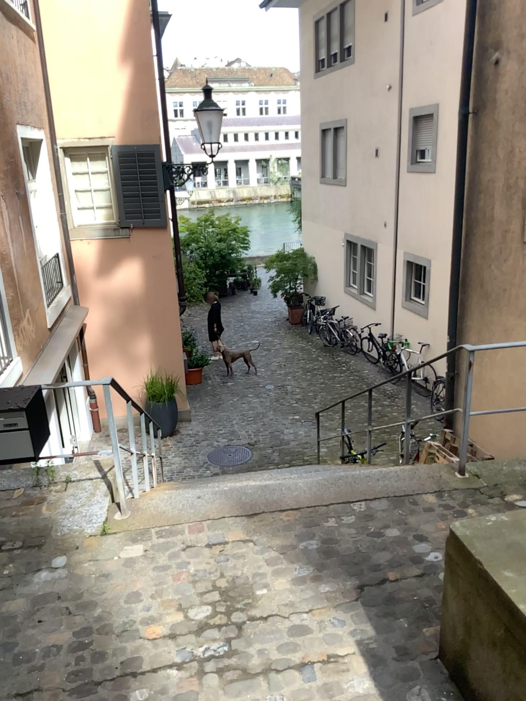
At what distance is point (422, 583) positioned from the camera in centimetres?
287

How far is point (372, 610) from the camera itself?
8.94ft

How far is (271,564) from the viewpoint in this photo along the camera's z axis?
3.08 meters

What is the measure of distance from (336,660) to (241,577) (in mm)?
684

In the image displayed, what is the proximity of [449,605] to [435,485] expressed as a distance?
5.01 feet

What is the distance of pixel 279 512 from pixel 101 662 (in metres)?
1.36

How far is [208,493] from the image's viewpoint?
3.79 metres

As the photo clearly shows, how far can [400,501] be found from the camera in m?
3.60

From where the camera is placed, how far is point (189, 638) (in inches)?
103

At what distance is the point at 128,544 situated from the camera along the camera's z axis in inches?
129

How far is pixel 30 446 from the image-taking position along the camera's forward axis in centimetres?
308

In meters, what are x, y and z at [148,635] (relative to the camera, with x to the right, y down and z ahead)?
(-0.52, 1.33, 2.65)

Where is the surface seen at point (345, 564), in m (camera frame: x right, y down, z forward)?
(0.44, 1.16, 3.05)

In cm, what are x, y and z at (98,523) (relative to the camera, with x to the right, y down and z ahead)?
(-99, 109, 351)

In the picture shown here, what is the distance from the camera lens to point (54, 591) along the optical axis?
2955 millimetres
